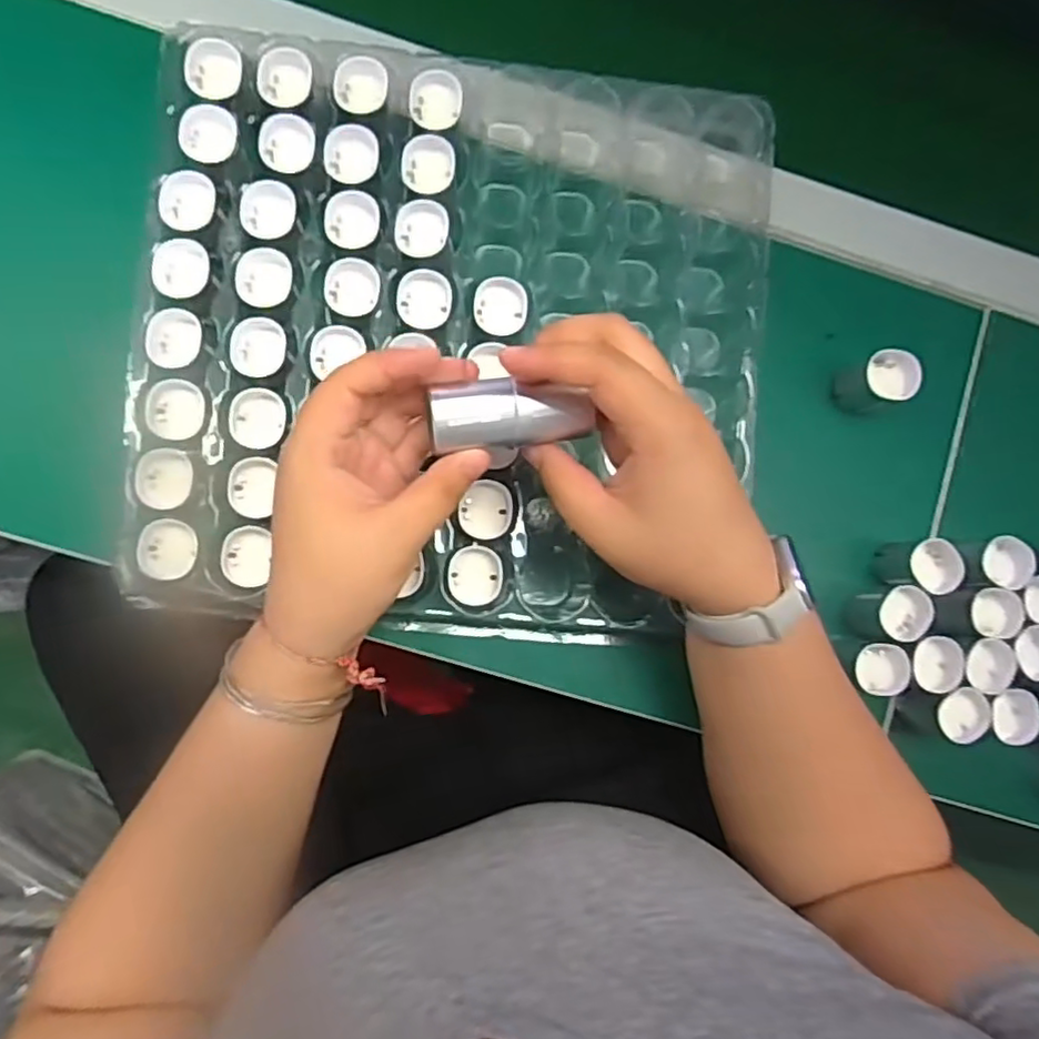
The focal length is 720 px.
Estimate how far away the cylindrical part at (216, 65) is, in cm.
38.1
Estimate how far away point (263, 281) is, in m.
0.369
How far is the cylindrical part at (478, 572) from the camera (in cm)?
38.3
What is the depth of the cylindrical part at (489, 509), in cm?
38.4
